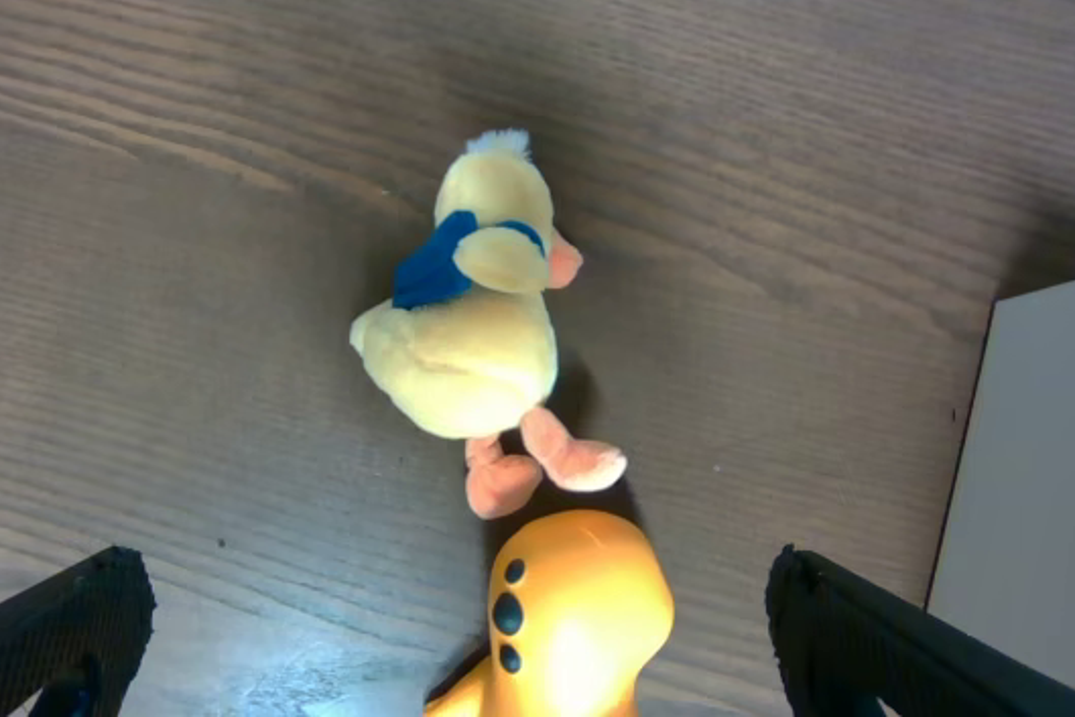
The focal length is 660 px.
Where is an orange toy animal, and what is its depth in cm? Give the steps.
Location: (580, 596)
Opposite edges: (488, 600), (639, 671)
Apparent size = sqrt((639 - 488)**2 + (671 - 600)**2) = 167 px
Physical size ~ 5.6 cm
Distance = focal length * physical size / apparent size = 660 * 5.6 / 167 = 22.1 cm
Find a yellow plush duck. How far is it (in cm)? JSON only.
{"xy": [454, 342], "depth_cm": 22.8}
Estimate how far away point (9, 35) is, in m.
0.30
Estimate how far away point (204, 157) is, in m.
0.30
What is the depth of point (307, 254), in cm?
29.5
